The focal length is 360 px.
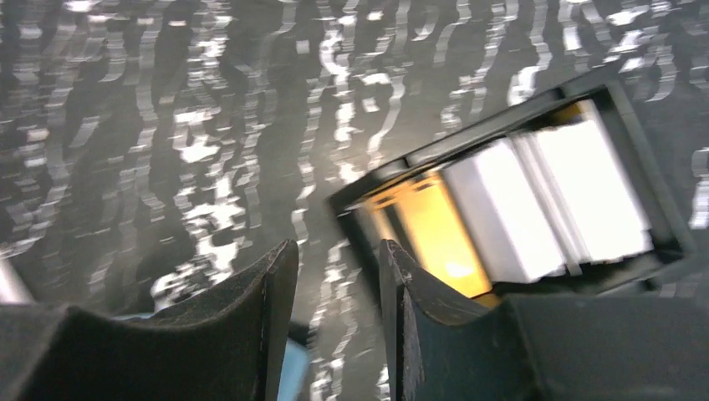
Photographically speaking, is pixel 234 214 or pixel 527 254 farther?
pixel 234 214

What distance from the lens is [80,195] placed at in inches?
11.51

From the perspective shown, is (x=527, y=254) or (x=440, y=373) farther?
(x=527, y=254)

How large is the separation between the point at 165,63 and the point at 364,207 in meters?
0.195

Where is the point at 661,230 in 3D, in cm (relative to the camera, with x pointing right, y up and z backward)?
(17.3, -1.5, -20.3)

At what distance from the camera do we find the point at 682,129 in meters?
0.260

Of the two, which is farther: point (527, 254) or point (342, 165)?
point (342, 165)

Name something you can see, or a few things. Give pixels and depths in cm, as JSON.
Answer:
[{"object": "black tray", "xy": [502, 124], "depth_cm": 19.3}, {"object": "credit cards", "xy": [534, 200], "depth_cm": 21.6}]

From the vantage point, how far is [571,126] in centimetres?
21.1

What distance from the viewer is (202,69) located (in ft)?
0.930

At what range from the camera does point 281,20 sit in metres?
0.278

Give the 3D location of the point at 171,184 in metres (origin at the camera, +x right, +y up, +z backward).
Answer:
(-0.146, 0.016, -0.287)

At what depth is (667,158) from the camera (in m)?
0.261

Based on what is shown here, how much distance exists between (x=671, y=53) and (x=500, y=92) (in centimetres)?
12.4

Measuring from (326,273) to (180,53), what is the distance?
209mm

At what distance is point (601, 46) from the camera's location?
26.3 cm

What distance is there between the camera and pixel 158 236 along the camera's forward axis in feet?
0.947

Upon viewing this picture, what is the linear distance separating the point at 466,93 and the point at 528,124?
0.069 m
